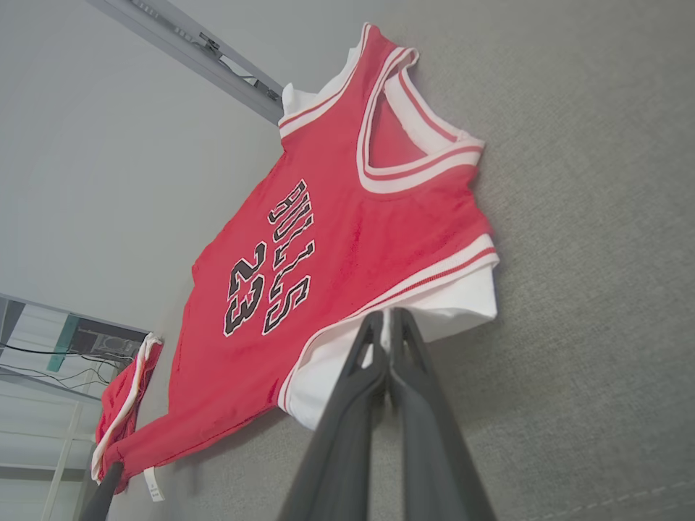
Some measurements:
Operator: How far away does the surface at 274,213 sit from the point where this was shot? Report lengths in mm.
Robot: 371 millimeters.
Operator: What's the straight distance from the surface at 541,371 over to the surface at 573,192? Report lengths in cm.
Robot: 7.7 centimeters.
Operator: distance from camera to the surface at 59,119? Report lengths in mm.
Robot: 744 millimeters.
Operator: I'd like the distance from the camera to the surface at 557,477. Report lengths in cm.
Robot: 11.3 centimeters.
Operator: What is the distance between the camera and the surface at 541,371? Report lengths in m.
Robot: 0.127 meters.
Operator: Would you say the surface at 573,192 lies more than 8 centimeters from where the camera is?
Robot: Yep.
